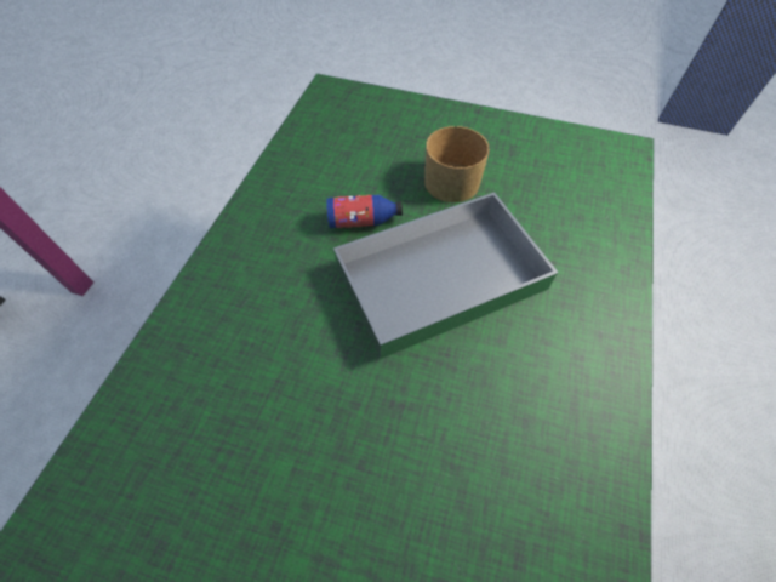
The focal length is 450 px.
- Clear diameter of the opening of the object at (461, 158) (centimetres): 13.0 cm
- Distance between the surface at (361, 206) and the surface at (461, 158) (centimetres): 29.9 cm
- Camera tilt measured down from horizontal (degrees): 58°
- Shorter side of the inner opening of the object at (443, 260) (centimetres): 21.6 cm
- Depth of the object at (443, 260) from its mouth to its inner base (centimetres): 5.4 cm
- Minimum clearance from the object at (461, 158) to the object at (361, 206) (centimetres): 9.0 cm
